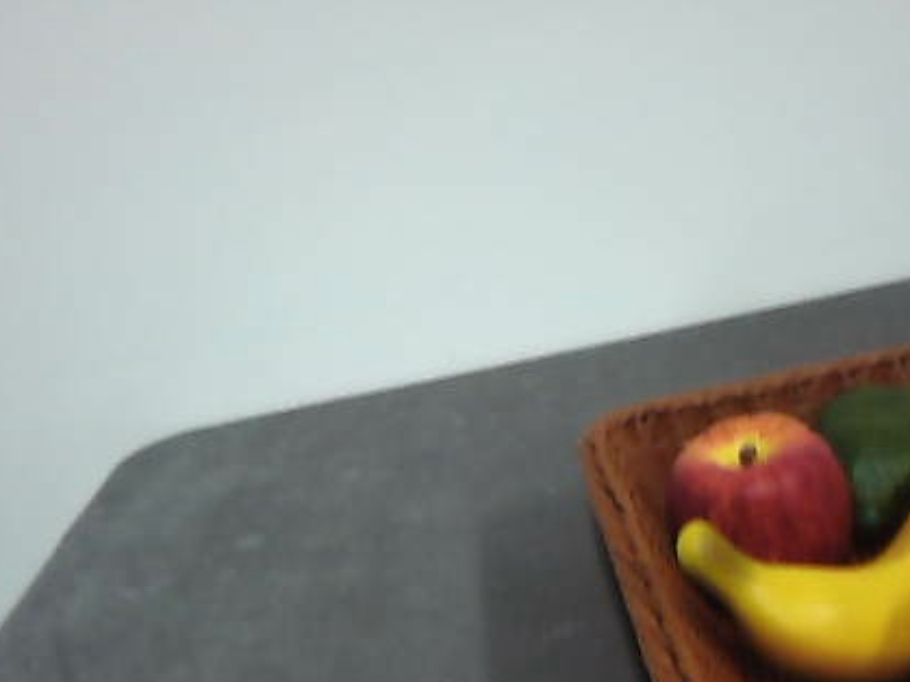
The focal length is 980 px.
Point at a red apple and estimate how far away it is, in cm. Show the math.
Position in the image: (763, 476)
Edges: (667, 487), (848, 487)
Span in the image = 848 - 667 = 181 px
Real span ≈ 6.5 cm
Depth = focal length · real span / span in the image = 980 · 6.5 / 181 = 35.2 cm
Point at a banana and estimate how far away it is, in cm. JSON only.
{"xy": [843, 624], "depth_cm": 31.5}
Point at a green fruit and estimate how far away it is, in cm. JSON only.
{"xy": [878, 426], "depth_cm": 40.0}
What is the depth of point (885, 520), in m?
0.385
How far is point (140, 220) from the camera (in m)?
0.683
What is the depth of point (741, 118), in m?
0.681
